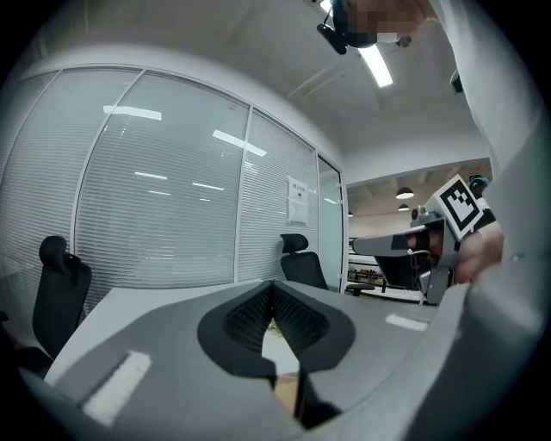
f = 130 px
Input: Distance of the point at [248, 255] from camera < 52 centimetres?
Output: No
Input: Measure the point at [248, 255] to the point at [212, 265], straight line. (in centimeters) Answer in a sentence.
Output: I get 28.3 centimetres.
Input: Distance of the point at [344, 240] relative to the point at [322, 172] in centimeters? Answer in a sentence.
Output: My estimate is 133.9 centimetres.
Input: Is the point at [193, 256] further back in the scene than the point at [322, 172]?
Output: No
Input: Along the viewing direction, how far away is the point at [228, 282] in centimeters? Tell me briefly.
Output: Somewhere near 84.5 centimetres.
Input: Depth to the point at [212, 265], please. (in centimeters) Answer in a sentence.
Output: It's roughly 78.8 centimetres from the lens.
